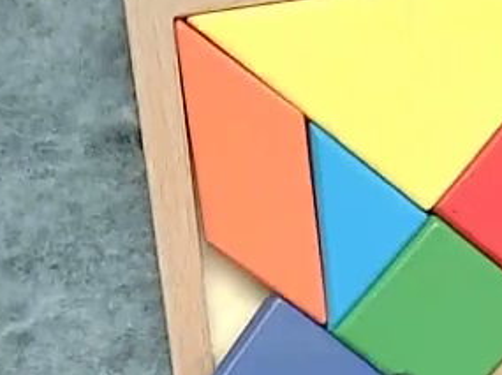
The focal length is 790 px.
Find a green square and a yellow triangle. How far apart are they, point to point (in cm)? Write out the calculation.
Green square: at (446, 314), depth ≈ 18.1 cm
Yellow triangle: at (411, 69), depth ≈ 17.2 cm
Gap across the image ≈ 5.4 cm
Depth gap = 18.1 - 17.2 = 0.9 cm
Total distance = √(gap across the image² + depth gap²) = √(5.4² + 0.9²) = 5.5 cm
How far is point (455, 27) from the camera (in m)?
0.170
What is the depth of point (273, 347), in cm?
18.3
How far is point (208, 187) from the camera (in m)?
0.177
